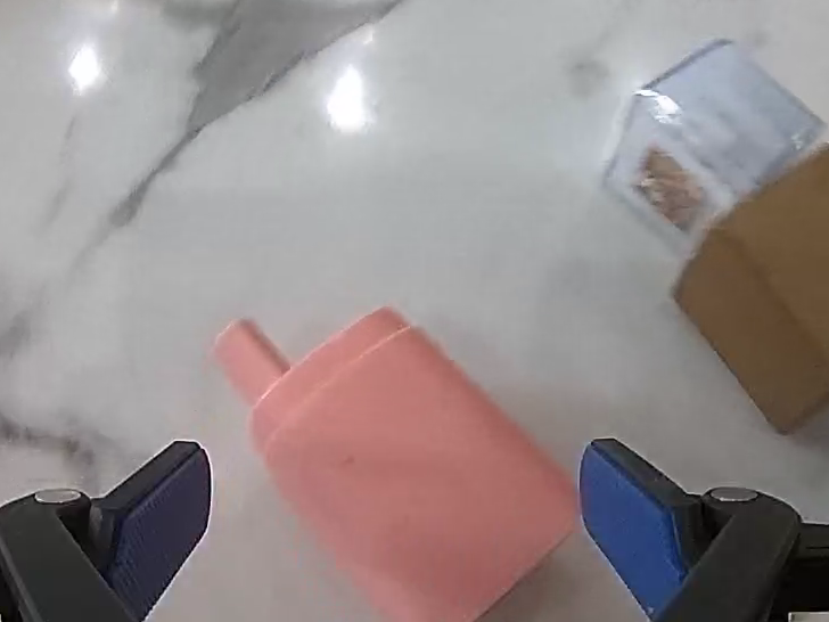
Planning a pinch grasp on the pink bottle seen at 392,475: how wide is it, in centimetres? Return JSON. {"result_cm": 5}
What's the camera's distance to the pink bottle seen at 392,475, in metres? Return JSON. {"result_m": 0.17}
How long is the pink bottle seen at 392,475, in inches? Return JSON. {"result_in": 3}
